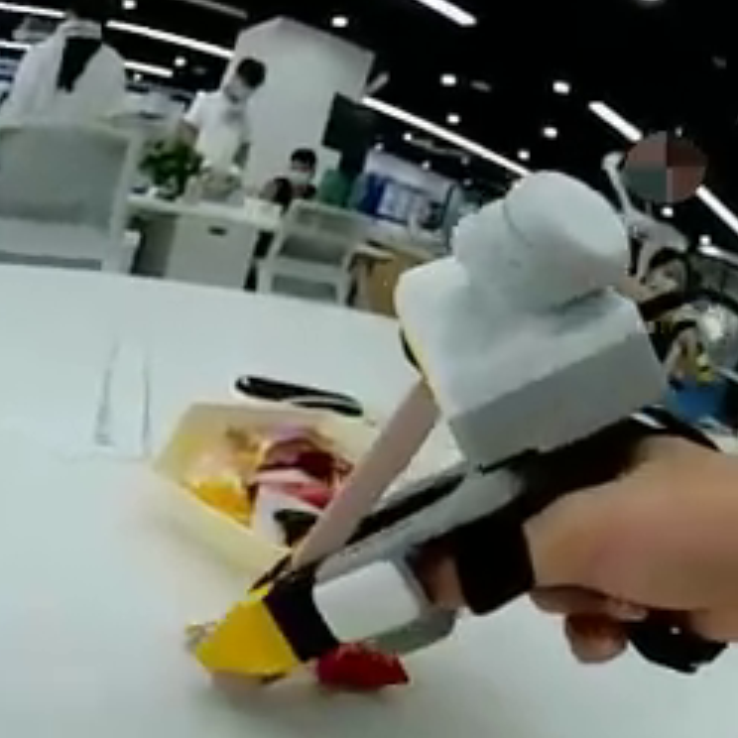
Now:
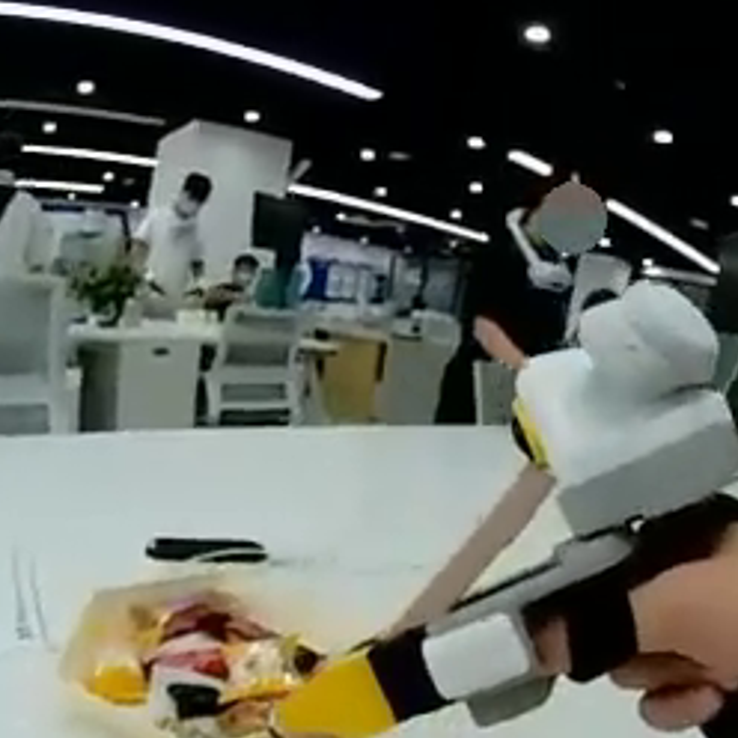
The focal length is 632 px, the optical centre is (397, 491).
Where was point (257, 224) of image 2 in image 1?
[331, 125]
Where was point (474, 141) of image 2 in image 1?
[560, 85]
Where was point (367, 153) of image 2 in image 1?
[448, 78]
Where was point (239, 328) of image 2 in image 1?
[299, 222]
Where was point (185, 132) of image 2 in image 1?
[268, 28]
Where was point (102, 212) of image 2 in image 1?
[167, 97]
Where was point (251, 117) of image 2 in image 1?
[338, 23]
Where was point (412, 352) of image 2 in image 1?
hidden
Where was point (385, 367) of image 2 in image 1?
hidden
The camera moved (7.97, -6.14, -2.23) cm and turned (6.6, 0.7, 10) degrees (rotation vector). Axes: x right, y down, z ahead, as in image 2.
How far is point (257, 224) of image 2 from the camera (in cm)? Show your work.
In image 1: (331, 125)
Lens distortion: too large to triangulate
Estimated depth ≈ 356.9 cm
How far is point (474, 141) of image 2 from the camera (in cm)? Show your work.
In image 1: (560, 85)
Lens distortion: too large to triangulate
Estimated depth ≈ 491.0 cm
